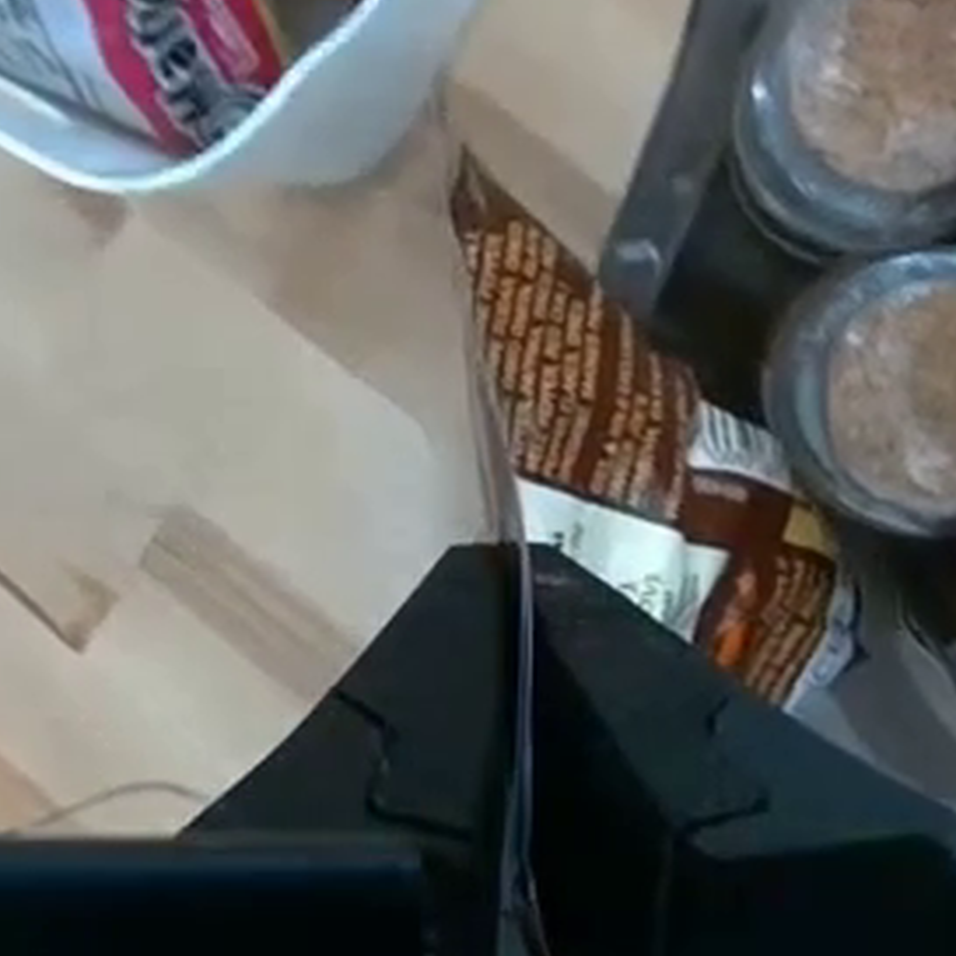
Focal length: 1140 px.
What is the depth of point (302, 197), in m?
0.23
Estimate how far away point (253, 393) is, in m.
0.24
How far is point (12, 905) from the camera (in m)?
0.04
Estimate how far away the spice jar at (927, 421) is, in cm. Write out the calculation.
True span ≈ 3.6 cm
Edges: (900, 258), (946, 535)
Apparent span = sqrt((946 - 900)^2 + (535 - 258)^2) = 281 px
Distance from the camera = focal length * true span / apparent span = 1140 * 3.6 / 281 = 14.6 cm
